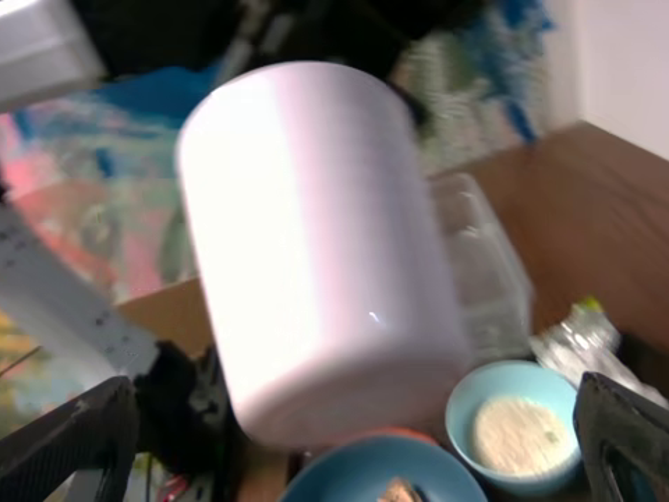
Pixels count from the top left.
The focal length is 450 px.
depth of the point at [137, 233] (centimetres): 106.0
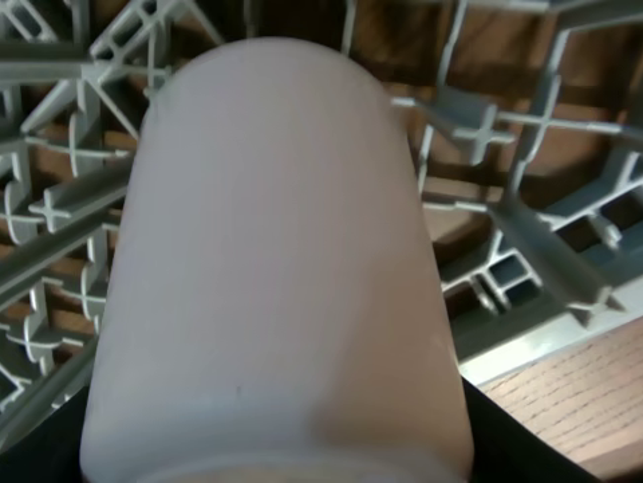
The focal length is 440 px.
depth of the point at [375, 204] (centimetres): 8.0
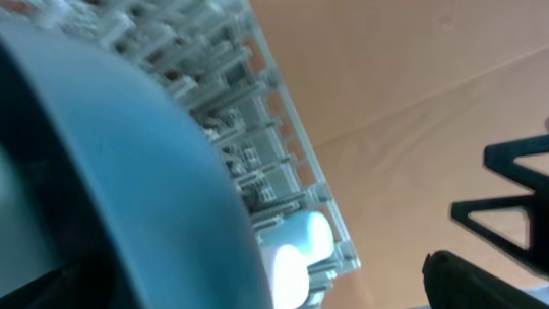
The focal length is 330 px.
depth of the point at [399, 142] (centimetres): 67.5
